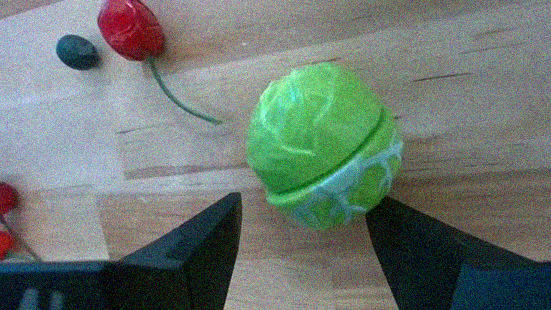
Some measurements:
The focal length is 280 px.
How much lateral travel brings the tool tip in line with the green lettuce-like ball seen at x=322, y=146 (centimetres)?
Right: 0.1 cm.

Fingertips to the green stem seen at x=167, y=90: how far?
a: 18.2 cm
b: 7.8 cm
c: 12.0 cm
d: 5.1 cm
b

